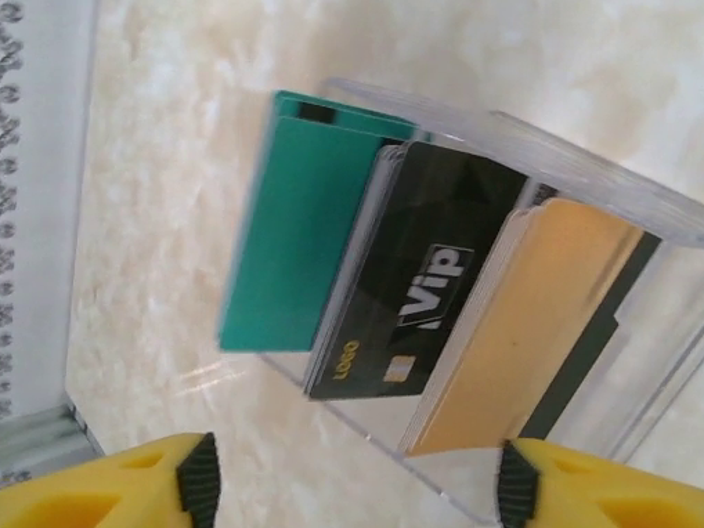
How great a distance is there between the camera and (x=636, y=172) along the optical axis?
0.535ft

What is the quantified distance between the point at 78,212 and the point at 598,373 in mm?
471

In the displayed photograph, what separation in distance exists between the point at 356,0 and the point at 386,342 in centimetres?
14.6

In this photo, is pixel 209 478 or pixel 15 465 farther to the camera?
pixel 15 465

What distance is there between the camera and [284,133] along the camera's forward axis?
0.503 ft

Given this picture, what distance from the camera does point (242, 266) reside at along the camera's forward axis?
6.74 inches

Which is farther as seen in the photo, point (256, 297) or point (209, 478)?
point (256, 297)

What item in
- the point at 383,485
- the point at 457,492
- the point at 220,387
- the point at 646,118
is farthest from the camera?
the point at 220,387

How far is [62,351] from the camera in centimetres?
56.6

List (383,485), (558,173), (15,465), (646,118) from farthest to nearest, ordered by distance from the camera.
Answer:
1. (15,465)
2. (383,485)
3. (646,118)
4. (558,173)

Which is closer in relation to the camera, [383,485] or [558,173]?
[558,173]

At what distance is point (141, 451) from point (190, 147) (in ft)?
0.893

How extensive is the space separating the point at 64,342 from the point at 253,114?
0.405m

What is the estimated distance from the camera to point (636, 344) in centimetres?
16.9

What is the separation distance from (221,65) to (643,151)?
0.725 ft

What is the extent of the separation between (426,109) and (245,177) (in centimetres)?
12.5

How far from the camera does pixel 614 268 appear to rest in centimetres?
15.4

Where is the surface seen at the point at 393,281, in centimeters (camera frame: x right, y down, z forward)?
(1.2, 0.5, 16.1)

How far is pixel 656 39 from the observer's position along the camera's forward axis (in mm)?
155

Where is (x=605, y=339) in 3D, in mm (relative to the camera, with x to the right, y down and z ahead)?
(81, 24, 174)

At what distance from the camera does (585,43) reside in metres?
0.168

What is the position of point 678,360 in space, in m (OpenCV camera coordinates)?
(0.098, 0.029, 0.162)

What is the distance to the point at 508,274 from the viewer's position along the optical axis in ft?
0.452
